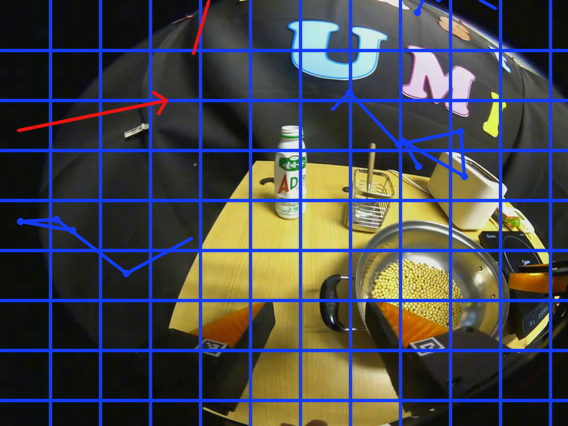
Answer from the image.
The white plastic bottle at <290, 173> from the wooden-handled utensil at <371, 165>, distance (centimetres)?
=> Best guess: 17.7 centimetres.
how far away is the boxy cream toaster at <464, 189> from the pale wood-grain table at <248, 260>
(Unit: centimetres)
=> roughly 51.8 centimetres
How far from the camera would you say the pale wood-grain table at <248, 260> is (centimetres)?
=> Close to 30.4 centimetres.
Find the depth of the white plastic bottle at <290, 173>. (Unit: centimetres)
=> 32.2 centimetres, roughly.
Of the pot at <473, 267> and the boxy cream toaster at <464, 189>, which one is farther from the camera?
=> My answer is the boxy cream toaster.
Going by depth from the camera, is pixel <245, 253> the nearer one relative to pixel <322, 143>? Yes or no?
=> Yes
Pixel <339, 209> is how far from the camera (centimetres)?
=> 40.8 centimetres from the camera.
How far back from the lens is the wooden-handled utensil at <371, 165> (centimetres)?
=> That's 35.7 centimetres.
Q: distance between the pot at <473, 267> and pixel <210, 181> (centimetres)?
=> It's about 80.3 centimetres.
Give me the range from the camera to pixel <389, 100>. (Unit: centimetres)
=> That's 46.0 centimetres.
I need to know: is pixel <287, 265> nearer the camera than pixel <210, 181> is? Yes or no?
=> Yes
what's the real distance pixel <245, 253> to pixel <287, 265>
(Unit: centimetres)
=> About 7.7 centimetres.
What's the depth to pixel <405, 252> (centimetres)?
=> Maybe 26.7 centimetres.
